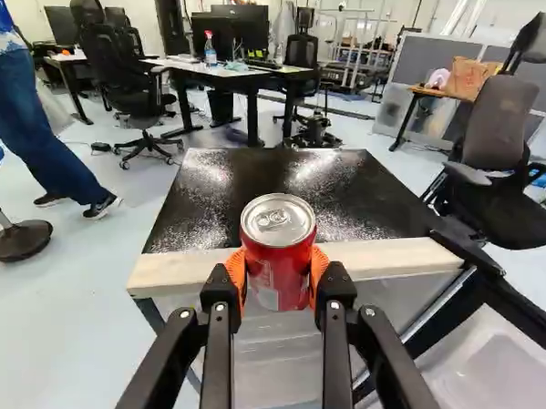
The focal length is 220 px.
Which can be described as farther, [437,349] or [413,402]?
[437,349]

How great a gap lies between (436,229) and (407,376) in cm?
31.1

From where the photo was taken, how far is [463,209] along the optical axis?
1045 millimetres

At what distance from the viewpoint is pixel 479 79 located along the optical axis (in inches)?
81.39

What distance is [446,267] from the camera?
0.946ft

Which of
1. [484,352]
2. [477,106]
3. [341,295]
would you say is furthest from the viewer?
[477,106]

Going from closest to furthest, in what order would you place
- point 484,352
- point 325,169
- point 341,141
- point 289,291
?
1. point 289,291
2. point 484,352
3. point 325,169
4. point 341,141

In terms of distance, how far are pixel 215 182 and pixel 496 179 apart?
1.635 m

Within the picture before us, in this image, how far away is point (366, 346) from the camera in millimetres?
109

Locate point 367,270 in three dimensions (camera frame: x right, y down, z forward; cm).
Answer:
(12.1, 8.4, 27.0)

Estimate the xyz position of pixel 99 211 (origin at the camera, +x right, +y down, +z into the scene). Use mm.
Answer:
(-1146, 49, 1460)

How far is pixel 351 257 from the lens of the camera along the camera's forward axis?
0.284 meters

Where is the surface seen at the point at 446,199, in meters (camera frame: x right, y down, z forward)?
(0.926, -0.029, 1.134)

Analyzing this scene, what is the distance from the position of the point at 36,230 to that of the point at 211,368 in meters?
1.772

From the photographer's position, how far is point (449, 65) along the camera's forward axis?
251.1cm

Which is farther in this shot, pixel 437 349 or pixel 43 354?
pixel 43 354

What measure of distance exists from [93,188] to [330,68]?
218.25 inches

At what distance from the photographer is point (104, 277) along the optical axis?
1115mm

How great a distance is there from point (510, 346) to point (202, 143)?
284.6 centimetres

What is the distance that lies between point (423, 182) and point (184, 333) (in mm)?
2609

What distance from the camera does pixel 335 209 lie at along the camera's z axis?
1.219 feet

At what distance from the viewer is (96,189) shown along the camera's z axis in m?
1.396
